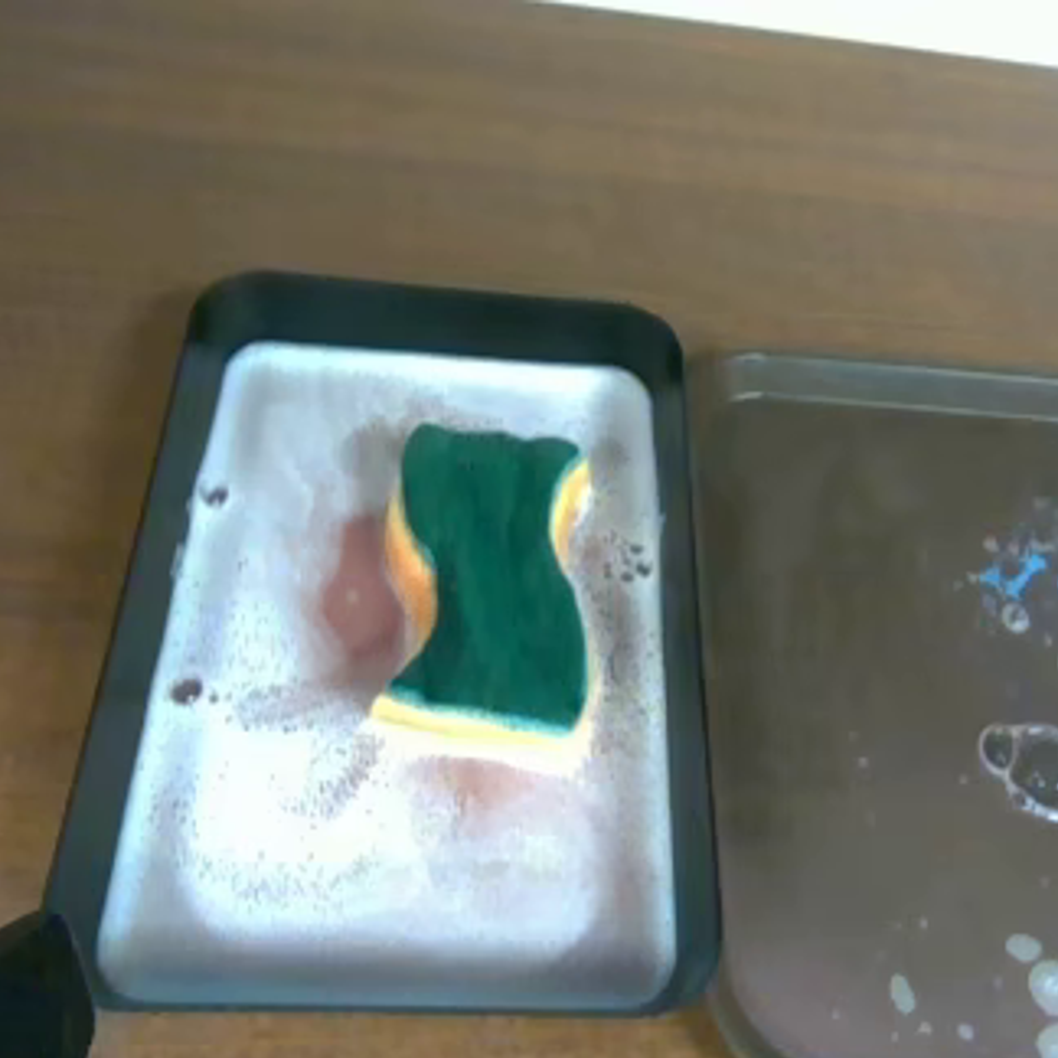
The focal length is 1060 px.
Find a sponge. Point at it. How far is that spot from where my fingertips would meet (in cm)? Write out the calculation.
Where the fingertips would meet: pixel (605, 964), depth ≈ 9.5 cm
Sponge: pixel (488, 690), depth ≈ 33.9 cm
Ahead = object depth - fingertip depth = 33.9 - 9.5 = 24.4 cm
Right of the fingertips ≈ -4.0 cm
Down from the fingertips ≈ -0.1 cm
Straight-line distance = √(ahead² + right² + down²) = √(24.4² + (-4.0)² + (-0.1)²) = 24.7 cm
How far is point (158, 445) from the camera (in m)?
0.389
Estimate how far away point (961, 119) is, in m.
0.602
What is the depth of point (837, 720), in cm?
38.7
